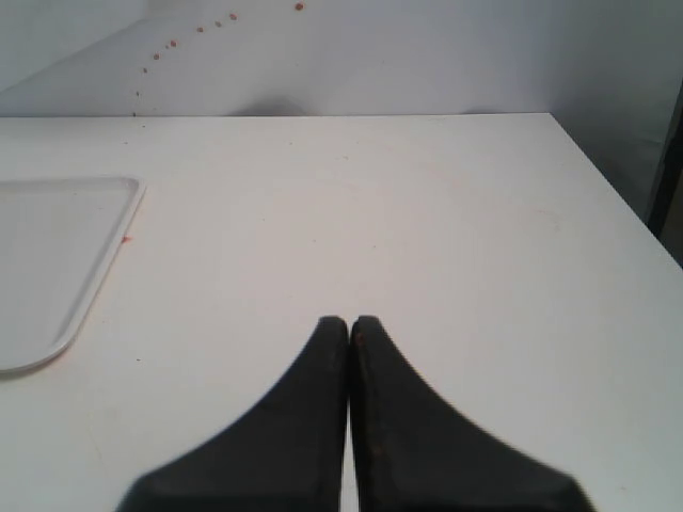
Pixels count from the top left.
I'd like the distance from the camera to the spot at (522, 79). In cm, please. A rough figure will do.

Close to 73 cm.

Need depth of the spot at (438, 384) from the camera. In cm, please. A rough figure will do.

Around 36 cm.

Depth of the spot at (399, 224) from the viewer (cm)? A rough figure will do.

Approximately 52 cm.

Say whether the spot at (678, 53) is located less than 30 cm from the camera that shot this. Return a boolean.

False

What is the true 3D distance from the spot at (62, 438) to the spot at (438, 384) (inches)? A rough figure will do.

Roughly 9 in.

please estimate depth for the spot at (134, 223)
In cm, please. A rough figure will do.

The spot at (134, 223) sits about 52 cm away.

